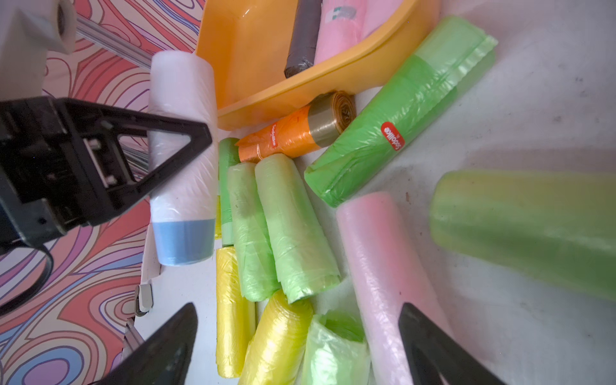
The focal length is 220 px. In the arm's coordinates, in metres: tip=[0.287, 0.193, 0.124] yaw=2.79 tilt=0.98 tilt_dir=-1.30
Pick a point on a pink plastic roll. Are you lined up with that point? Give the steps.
Pink plastic roll: pixel (388, 274)
Where the gripper would land, going straight down: (366, 296)
Offset right in the picture ≈ 0.016 m
Offset up in the picture ≈ 0.014 m
Picture right, in the arm's axes = (cos(yaw), sin(yaw)) = (cos(2.79), sin(2.79)) = (-0.939, 0.344)
Picture up, in the arm's axes = (-sin(yaw), cos(yaw)) = (-0.344, -0.939)
Move = offset right × picture right + offset up × picture up = 0.016 × (-0.939, 0.344) + 0.014 × (-0.344, -0.939) = (-0.020, -0.008) m
Goal = tip + move = (0.287, 0.193) + (-0.020, -0.008) = (0.267, 0.185) m
Length of the move = √((-0.020)² + (-0.008)²) = 0.022 m
Lined up (within 0.02 m)? 0.022 ≥ 0.02, so no
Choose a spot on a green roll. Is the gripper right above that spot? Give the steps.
Green roll: pixel (452, 59)
Where the gripper would land, going straight down: (366, 296)
Offset right in the picture ≈ 0.070 m
Offset up in the picture ≈ 0.137 m
Picture right, in the arm's axes = (cos(yaw), sin(yaw)) = (cos(2.79), sin(2.79)) = (-0.939, 0.344)
Picture up, in the arm's axes = (-sin(yaw), cos(yaw)) = (-0.344, -0.939)
Move = offset right × picture right + offset up × picture up = 0.070 × (-0.939, 0.344) + 0.137 × (-0.344, -0.939) = (-0.113, -0.105) m
Goal = tip + move = (0.287, 0.193) + (-0.113, -0.105) = (0.174, 0.088) m
Length of the move = √((-0.113)² + (-0.105)²) = 0.154 m
Lined up (within 0.02 m)? 0.154 ≥ 0.02, so no
